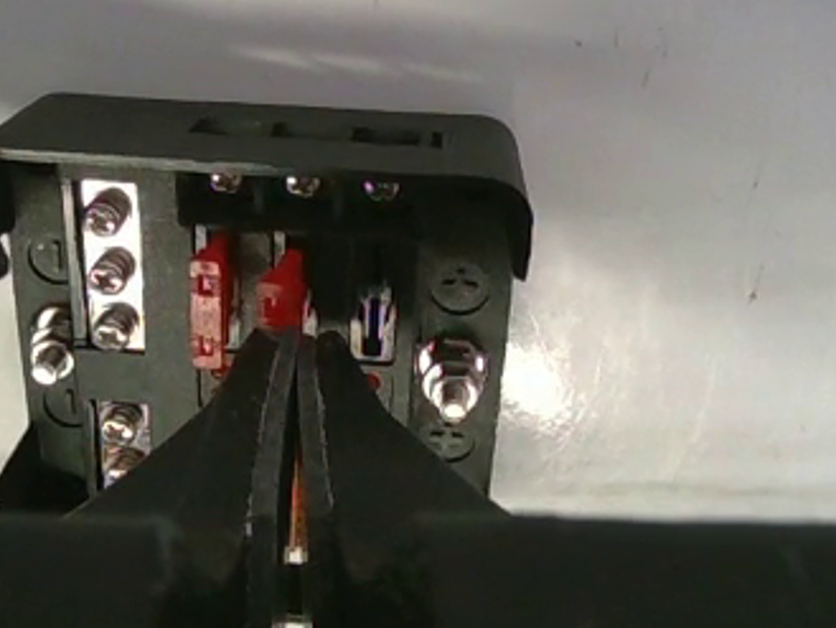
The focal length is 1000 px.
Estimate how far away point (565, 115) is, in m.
0.17
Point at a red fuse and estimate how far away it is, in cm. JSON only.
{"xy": [214, 263], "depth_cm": 15.0}
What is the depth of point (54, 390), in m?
0.18
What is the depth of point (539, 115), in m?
0.17
